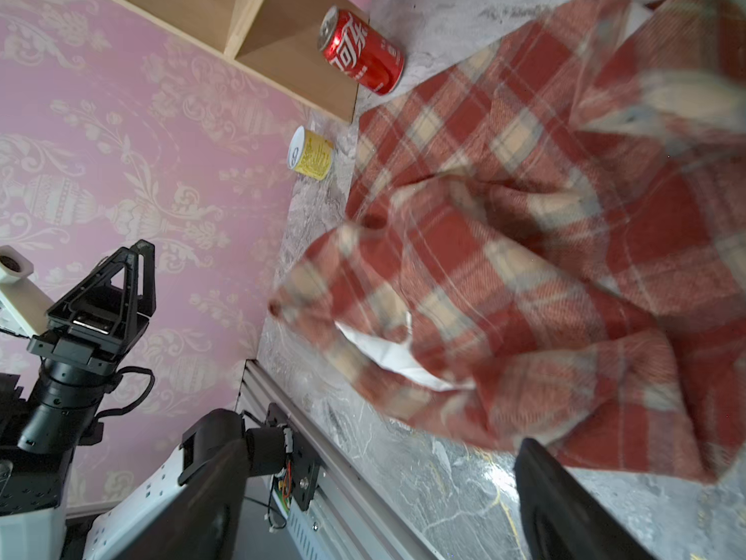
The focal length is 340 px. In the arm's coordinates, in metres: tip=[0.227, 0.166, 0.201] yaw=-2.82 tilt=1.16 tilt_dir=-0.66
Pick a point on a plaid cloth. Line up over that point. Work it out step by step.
Plaid cloth: at (618, 271)
Spot straight below the gripper: (609, 443)
Gap right in the picture ≈ 0.020 m
Gap up in the picture ≈ 0.095 m
Picture right, in the arm's axes = (cos(yaw), sin(yaw)) = (cos(-2.82), sin(-2.82)) = (-0.949, -0.316)
Picture up, in the arm's axes = (-sin(yaw), cos(yaw)) = (0.316, -0.949)
Move = gap right × picture right + gap up × picture up = 0.020 × (-0.949, -0.316) + 0.095 × (0.316, -0.949) = (0.011, -0.096) m
New position = tip + move = (0.227, 0.166) + (0.011, -0.096) = (0.238, 0.070) m
Distance to move = √(0.011² + (-0.096)²) = 0.097 m
Already lined up (within 0.02 m)? 0.097 ≥ 0.02, so no
